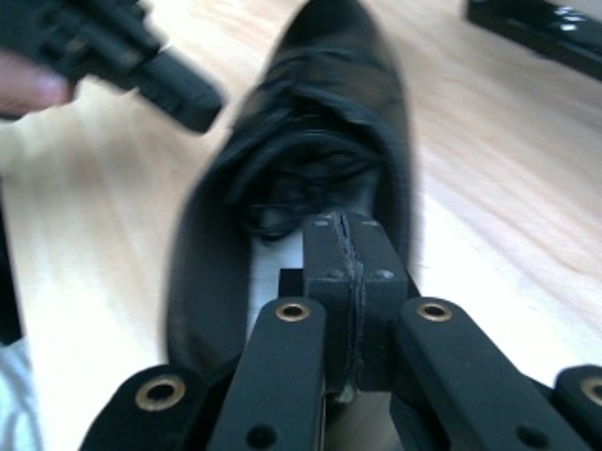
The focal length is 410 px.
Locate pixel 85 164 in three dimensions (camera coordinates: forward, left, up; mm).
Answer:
(317, 167, 47)

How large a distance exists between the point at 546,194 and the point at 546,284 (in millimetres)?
49

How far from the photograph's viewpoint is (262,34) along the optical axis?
343 millimetres

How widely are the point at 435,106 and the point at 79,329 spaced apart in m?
0.251

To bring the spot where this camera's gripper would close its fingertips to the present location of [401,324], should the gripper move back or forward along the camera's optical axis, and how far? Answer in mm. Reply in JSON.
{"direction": "back", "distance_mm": 42}

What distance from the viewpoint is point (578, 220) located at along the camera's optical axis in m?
0.191

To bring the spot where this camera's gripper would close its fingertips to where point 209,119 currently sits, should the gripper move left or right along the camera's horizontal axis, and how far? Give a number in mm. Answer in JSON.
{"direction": "left", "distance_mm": 57}

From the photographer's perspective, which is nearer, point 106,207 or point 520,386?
point 520,386

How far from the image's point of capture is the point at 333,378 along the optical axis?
8.1 centimetres

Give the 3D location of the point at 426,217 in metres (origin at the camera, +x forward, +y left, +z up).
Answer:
(0.213, -0.065, 0.004)

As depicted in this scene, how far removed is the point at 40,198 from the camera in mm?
311

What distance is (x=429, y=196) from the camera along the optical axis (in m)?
0.219

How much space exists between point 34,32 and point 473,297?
0.744 feet

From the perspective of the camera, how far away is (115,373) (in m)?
0.216

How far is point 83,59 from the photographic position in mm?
189

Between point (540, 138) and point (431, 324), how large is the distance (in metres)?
0.197

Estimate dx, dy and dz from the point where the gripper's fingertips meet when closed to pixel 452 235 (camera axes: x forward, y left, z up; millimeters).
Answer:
(92, -66, 1)

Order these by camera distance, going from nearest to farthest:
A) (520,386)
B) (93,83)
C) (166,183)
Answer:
(520,386), (166,183), (93,83)

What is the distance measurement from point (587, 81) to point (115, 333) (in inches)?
11.93

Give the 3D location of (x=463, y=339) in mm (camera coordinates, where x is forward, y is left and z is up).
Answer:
(63, -25, -18)

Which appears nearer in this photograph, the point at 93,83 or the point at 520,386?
the point at 520,386

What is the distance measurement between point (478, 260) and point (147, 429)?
0.582ft

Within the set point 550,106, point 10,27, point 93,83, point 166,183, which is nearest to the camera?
point 10,27

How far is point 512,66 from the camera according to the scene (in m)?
0.250

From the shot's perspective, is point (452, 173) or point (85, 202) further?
point (85, 202)

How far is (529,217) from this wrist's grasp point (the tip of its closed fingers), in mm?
133

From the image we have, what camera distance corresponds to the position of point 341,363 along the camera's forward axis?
0.264ft
